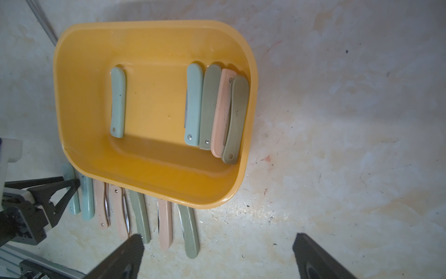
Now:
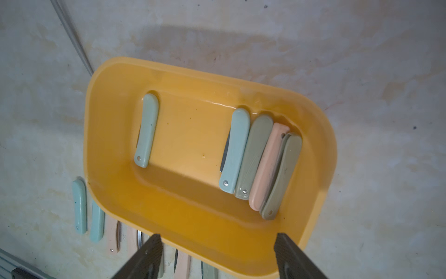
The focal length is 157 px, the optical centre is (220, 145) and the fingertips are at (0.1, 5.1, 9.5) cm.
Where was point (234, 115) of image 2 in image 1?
[188, 70]
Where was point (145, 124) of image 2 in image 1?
[115, 95]
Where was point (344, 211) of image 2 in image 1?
[299, 145]
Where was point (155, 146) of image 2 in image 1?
[127, 117]
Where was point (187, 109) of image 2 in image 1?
[150, 76]
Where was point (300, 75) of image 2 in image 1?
[241, 23]
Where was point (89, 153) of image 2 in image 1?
[61, 119]
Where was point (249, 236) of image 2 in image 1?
[214, 182]
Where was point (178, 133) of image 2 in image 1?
[146, 100]
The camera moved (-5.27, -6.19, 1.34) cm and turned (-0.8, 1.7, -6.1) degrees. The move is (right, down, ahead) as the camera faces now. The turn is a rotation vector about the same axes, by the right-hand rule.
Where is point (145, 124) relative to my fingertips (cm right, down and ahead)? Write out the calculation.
In image 1: (115, 95)
Lens distortion: small
Without the rotation = (115, 95) rotated by (0.8, -1.7, 6.1) degrees = (114, 80)
Parallax in y = 80 - 124 = -44 px
Pixels from centre = 80 - 145 = -65 px
Depth = (focal length * move down - pixels from centre * move ahead) / parallax = (157 * (-6.19) - (-65) * 1.34) / (-44) = (-971.83 - (-87.1)) / (-44) = -884.73 / (-44) = 20.1 cm
Right of the camera ~ -9.5 cm
Down from the camera ~ -2.5 cm
From the fingertips = (right, down, depth) - fingertips = (-9.5, -2.5, 20.1) - (0.1, 5.1, 9.5) = (-9.6, -7.6, 10.6) cm
If I closed now, would that point be between the fingertips? no
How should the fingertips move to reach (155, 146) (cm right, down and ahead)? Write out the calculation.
In image 1: (127, 117)
Lens distortion: small
Without the rotation = (127, 117) rotated by (0.8, -1.7, 6.1) degrees = (124, 104)
Parallax in y = 104 - 146 = -42 px
Pixels from centre = 104 - 145 = -41 px
Depth = (focal length * move down - pixels from centre * move ahead) / parallax = (157 * (-6.19) - (-41) * 1.34) / (-42) = (-971.83 - (-54.94)) / (-42) = -916.89 / (-42) = 21.8 cm
Right of the camera = (x - centre x) * depth / focal length = (155 - 220) * 21.8 / 157 = -9.0 cm
Down from the camera = (y - centre y) * depth / focal length = (146 - 145) * 21.8 / 157 = 0.1 cm
From the fingertips = (right, down, depth) - fingertips = (-9.0, 0.1, 21.8) - (0.1, 5.1, 9.5) = (-9.1, -5.0, 12.3) cm
If I closed now, would that point be between the fingertips? no
